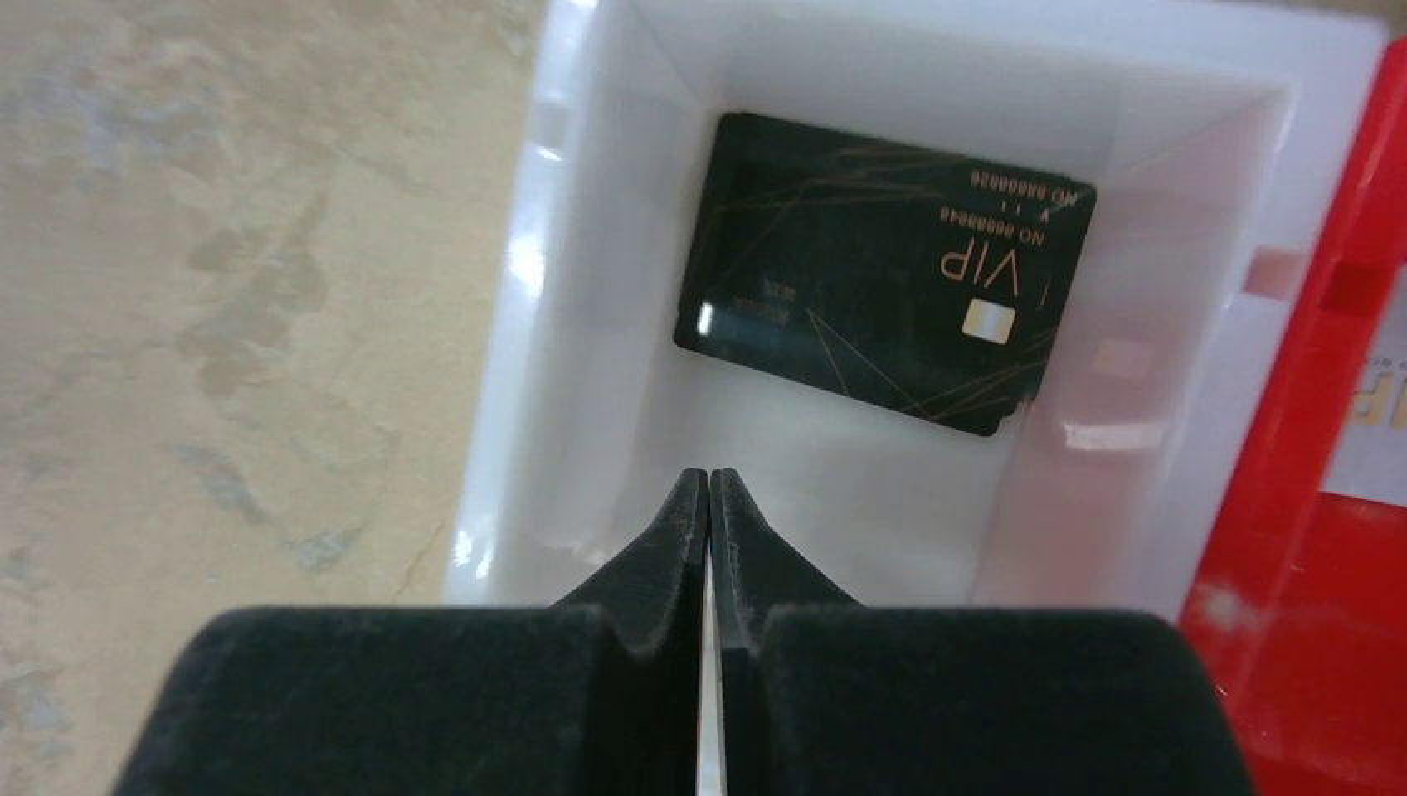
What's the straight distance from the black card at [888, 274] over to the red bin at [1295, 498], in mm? about 97 mm
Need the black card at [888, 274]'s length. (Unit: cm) about 9.3 cm
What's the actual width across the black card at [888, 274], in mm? about 63 mm
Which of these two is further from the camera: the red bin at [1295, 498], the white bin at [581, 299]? the white bin
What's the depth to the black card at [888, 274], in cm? about 17.9 cm
